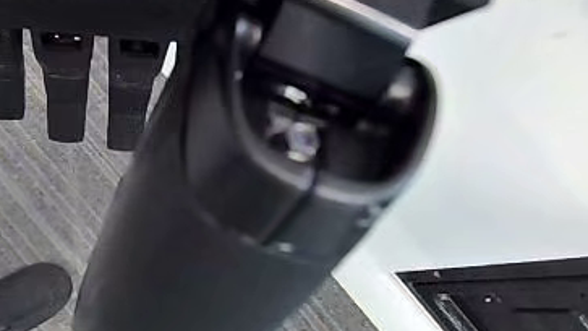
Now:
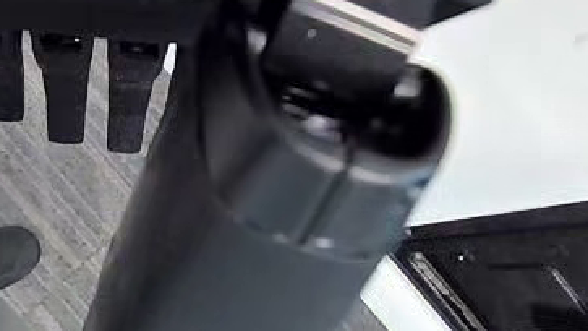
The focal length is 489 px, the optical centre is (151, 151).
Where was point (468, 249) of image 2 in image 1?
[496, 292]
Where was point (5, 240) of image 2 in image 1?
[39, 278]
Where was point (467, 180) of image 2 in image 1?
[499, 228]
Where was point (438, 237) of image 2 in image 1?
[466, 280]
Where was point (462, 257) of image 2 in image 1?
[489, 299]
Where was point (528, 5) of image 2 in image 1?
[572, 76]
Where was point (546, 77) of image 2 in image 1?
[585, 140]
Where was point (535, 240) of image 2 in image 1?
[565, 287]
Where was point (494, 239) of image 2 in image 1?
[524, 284]
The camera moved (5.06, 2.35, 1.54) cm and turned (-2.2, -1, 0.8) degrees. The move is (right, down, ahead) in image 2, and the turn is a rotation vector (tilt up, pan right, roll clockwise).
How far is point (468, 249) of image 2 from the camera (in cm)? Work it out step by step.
Match in image 1: (496, 292)
Lens distortion: small
With the camera's turn undone = (496, 292) rotated by (2.2, 1, -0.8) degrees = (507, 269)
Shift in x = 507 - 468 = 39 px
Pixels from centre = 507 - 151 = 356 px
Depth = (focal length × move right - pixels from centre × move ahead) / shift = (489 × 5.06 - 356 × 1.54) / 39 = (2474.34 - 548.24) / 39 = 1926.1 / 39 = 49.4 cm
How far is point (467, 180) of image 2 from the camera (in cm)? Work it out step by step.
Match in image 1: (499, 228)
Lens distortion: small
With the camera's turn undone = (499, 228) rotated by (2.2, 1, -0.8) degrees = (511, 205)
Shift in x = 511 - 467 = 44 px
Pixels from centre = 511 - 151 = 360 px
Depth = (focal length × move right - pixels from centre × move ahead) / shift = (489 × 5.06 - 360 × 1.54) / 44 = (2474.34 - 554.4) / 44 = 1919.94 / 44 = 43.6 cm
